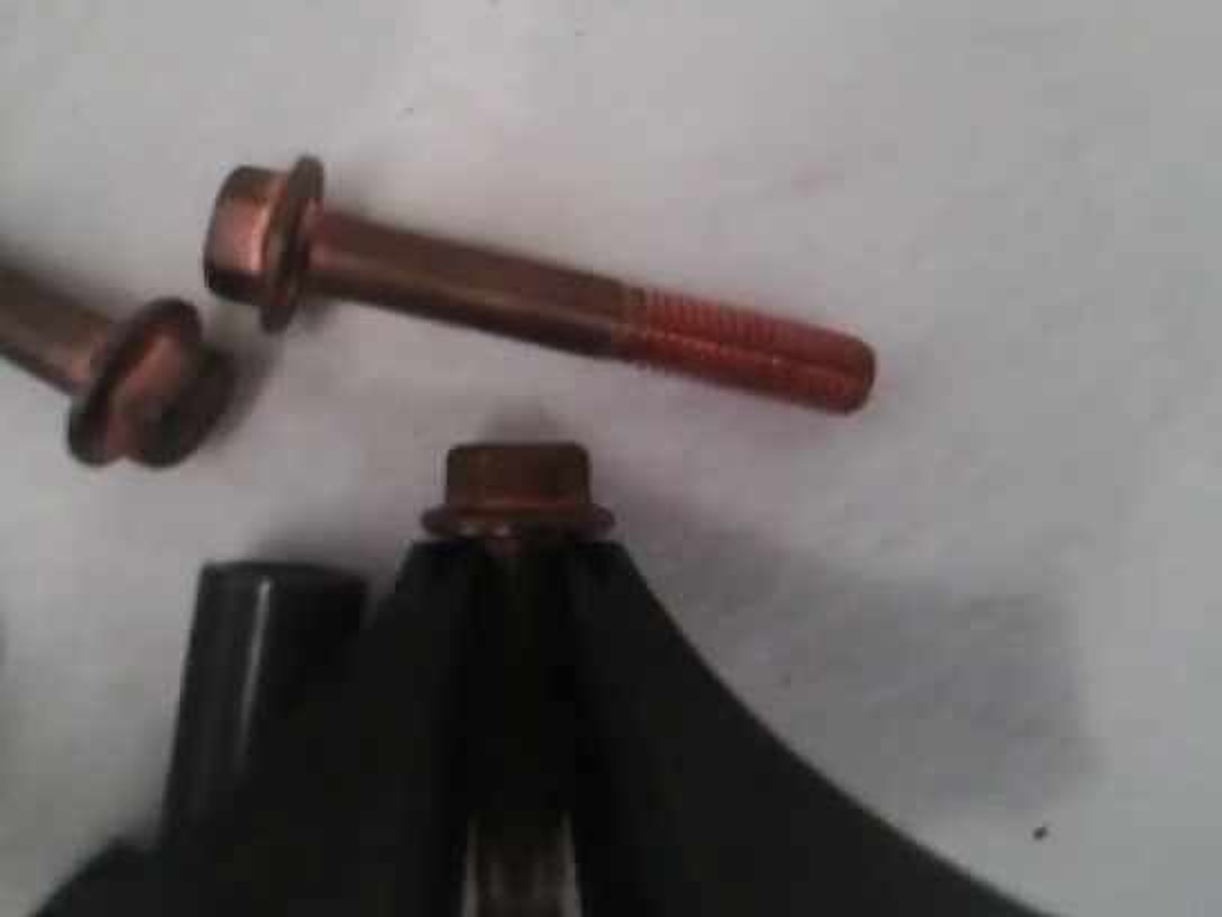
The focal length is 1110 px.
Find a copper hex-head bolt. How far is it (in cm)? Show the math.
Pixel: (275, 248)
Edge pixels: (210, 232), (753, 311)
Span in the image = √((753 - 210)² + (311 - 232)²) = 549 px
True span ≈ 5.4 cm
Depth = focal length · true span / span in the image = 1110 · 5.4 / 549 = 10.9 cm
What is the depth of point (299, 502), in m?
0.12
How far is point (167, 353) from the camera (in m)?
0.10
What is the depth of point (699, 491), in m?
0.12
